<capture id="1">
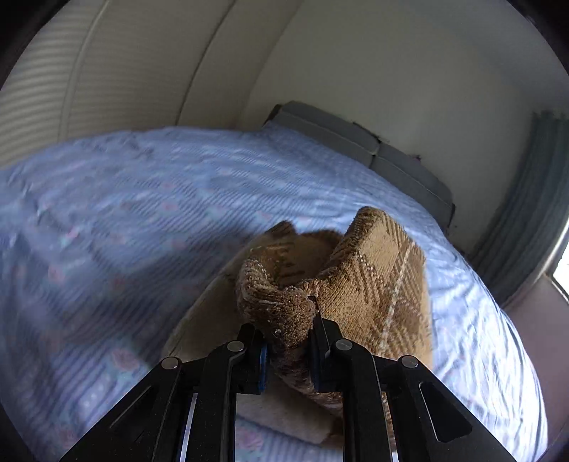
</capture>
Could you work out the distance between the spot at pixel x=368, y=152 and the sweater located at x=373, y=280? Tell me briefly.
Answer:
Somewhere around 1795mm.
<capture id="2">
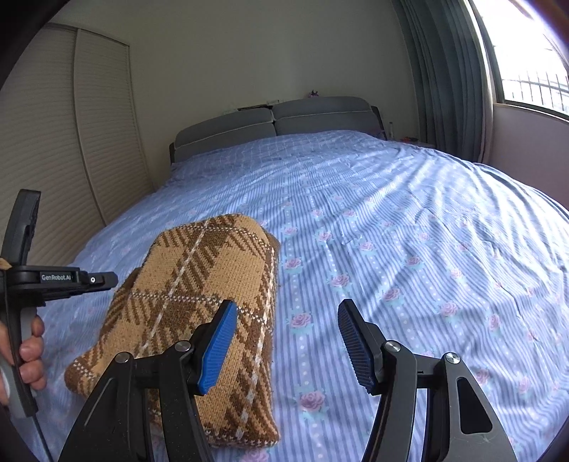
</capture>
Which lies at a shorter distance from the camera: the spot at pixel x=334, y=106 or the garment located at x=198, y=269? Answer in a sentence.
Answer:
The garment located at x=198, y=269 is nearer.
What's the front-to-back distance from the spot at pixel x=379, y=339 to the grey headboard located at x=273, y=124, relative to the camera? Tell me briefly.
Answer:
1539mm, approximately.
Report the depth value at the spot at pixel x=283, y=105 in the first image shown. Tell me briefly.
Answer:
Depth: 1702mm.
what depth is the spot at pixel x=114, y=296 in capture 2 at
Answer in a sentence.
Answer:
I'd say 183mm.
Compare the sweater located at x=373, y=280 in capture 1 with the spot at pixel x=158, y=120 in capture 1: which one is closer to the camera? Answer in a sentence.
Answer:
The sweater located at x=373, y=280 in capture 1 is in front.
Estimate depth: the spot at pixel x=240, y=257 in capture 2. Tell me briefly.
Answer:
About 198mm.
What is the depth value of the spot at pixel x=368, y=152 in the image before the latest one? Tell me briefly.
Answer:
1636mm from the camera.
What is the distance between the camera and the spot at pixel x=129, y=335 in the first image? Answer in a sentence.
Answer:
Its depth is about 119mm.
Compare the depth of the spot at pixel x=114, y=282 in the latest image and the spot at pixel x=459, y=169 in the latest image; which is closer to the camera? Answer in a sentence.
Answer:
The closer one is the spot at pixel x=114, y=282 in the latest image.
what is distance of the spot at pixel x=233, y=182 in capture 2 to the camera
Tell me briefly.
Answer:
Roughly 708mm.
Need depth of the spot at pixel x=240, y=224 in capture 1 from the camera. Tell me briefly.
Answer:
Approximately 287mm.
